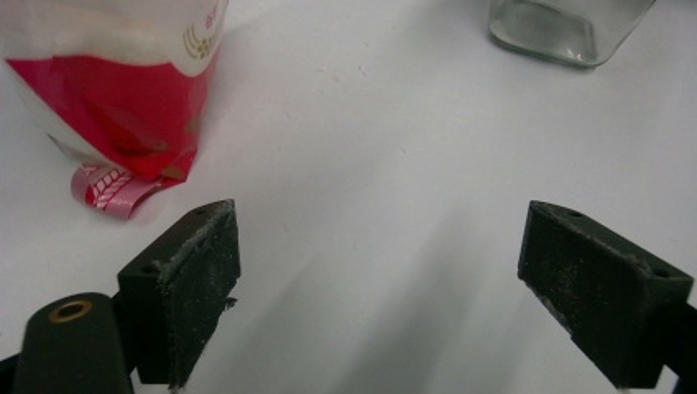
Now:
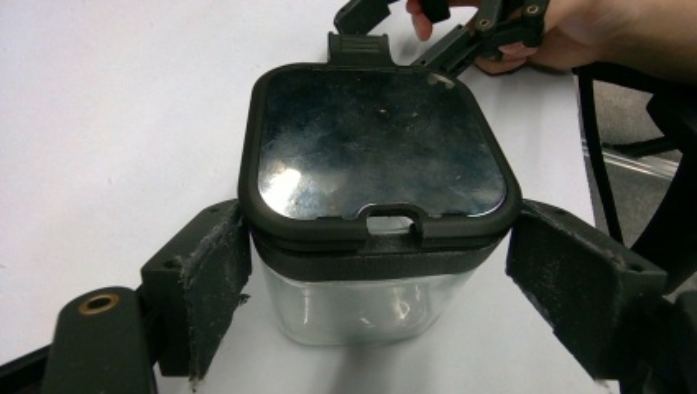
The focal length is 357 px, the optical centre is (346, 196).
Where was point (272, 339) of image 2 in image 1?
[482, 44]
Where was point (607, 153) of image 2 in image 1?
out of view
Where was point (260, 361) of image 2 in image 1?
[475, 51]
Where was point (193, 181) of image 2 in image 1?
out of view
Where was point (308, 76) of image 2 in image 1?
out of view
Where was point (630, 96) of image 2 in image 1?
out of view
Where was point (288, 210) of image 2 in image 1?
out of view
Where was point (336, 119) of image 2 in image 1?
out of view
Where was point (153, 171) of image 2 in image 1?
out of view
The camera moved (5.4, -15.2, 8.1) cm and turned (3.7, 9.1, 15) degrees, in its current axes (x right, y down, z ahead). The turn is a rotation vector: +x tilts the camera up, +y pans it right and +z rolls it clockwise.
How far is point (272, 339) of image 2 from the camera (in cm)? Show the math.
Same point in image 1: (482, 44)
Lens distortion: small
Without the rotation = (482, 44) rotated by (-3.7, -9.1, -15) degrees = (381, 55)
Shift in y = 55 - 339 = -284 px
Pixels from centre = 55 - 196 = -141 px
Depth = (focal length · move down - pixels from centre · move ahead) / shift = (357 · (-15.2) - (-141) · 8.1) / (-284) = (-5426.4 - (-1142.1)) / (-284) = -4284.3 / (-284) = 15.1 cm
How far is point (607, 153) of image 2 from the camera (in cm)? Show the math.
Same point in image 1: out of view, so can't triangulate
Depth by eye ≈ 116.4 cm
